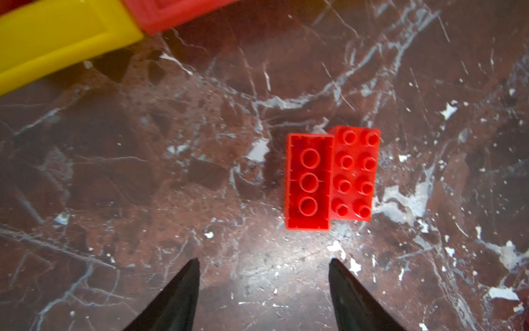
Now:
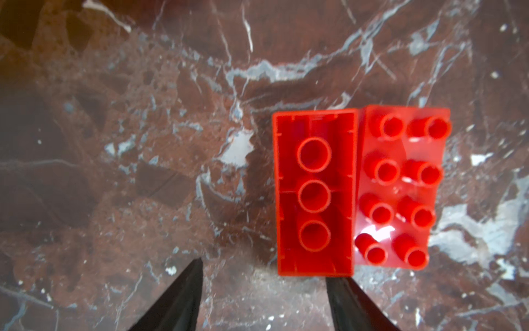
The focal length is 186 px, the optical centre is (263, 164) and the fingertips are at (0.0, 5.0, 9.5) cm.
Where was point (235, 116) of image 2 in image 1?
[257, 129]
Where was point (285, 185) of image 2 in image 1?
[292, 176]
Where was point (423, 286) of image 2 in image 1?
[375, 239]
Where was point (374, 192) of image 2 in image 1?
[341, 173]
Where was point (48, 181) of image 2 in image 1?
[122, 171]
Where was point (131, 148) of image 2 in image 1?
[186, 149]
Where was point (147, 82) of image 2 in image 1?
[200, 106]
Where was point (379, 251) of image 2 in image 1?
[344, 208]
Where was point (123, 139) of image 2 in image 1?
[181, 143]
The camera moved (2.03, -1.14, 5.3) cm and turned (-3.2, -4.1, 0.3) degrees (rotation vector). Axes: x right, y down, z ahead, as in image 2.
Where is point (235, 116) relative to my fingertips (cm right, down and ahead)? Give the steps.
In image 1: (257, 129)
Lens distortion: small
With the camera's turn undone = (257, 129) rotated by (3.2, 4.1, -0.3) degrees = (270, 118)
Parallax in x = 270 - 235 = 35 px
Pixels from centre = 270 - 263 = 7 px
Depth = (focal length · move right - pixels from centre · move ahead) / parallax = (186 · 2.03 - 7 · 5.3) / 35 = (377.58 - 37.1) / 35 = 340.48 / 35 = 9.7 cm
Right of the camera ≈ -1.5 cm
Down from the camera ≈ -2.3 cm
From the fingertips = (right, down, depth) - fingertips = (-1.5, -2.3, 9.7) - (0.0, 5.0, 9.5) = (-1.5, -7.3, 0.2) cm
Between the fingers? no
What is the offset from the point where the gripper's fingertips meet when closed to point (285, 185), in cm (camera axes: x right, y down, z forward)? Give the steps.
In image 1: (292, 176)
Lens distortion: small
With the camera's turn undone = (292, 176) rotated by (3.2, 4.1, -0.3) degrees = (306, 165)
Parallax in x = 306 - 285 = 21 px
Pixels from centre = 306 - 263 = 43 px
Depth = (focal length · move right - pixels from centre · move ahead) / parallax = (186 · 2.03 - 43 · 5.3) / 21 = (377.58 - 227.9) / 21 = 149.68 / 21 = 7.1 cm
Right of the camera = (x - centre x) · depth / focal length = (285 - 263) · 7.1 / 186 = 0.8 cm
Down from the camera = (y - centre y) · depth / focal length = (185 - 164) · 7.1 / 186 = 0.8 cm
From the fingertips = (right, down, depth) - fingertips = (0.8, 0.8, 7.1) - (0.0, 5.0, 9.5) = (0.8, -4.2, -2.4) cm
Between the fingers? no
